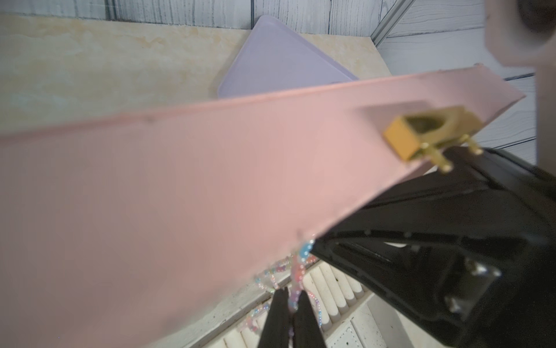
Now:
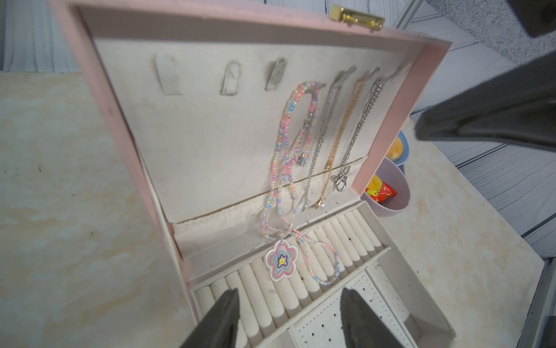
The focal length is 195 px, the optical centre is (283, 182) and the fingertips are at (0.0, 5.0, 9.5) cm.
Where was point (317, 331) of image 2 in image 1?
out of view
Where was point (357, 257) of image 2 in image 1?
[343, 302]
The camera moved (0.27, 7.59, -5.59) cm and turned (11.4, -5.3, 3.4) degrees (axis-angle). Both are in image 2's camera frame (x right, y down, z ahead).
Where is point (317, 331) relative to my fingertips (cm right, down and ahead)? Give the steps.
In image 1: out of view, so can't triangulate
Estimated depth: about 18.7 cm
Right of the camera: about 3.2 cm
Down from the camera: about 13.4 cm
From the fingertips = (right, down, depth) - fingertips = (3.2, 13.4, 18.7) - (0.0, 5.0, 9.5) = (3.2, 8.4, 9.2) cm
Between the fingers? no
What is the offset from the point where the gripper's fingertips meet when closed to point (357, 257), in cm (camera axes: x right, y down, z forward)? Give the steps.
In image 1: (343, 302)
Lens distortion: small
Without the rotation = (343, 302) rotated by (-11.4, 5.3, -3.4) degrees = (385, 365)
Disparity in y = 365 - 257 = 108 px
Pixels from centre = 365 - 182 = 183 px
Depth = (focal length * move down - pixels from centre * move ahead) / disparity = (195 * 7.59 - 183 * (-5.59)) / 108 = (1480.05 - (-1022.97)) / 108 = 2503.02 / 108 = 23.2 cm
Right of the camera: about 8.7 cm
Down from the camera: about 8.3 cm
From the fingertips = (right, down, depth) - fingertips = (8.7, 8.3, 23.2) - (0.0, 5.0, 9.5) = (8.7, 3.3, 13.7) cm
Between the fingers? no
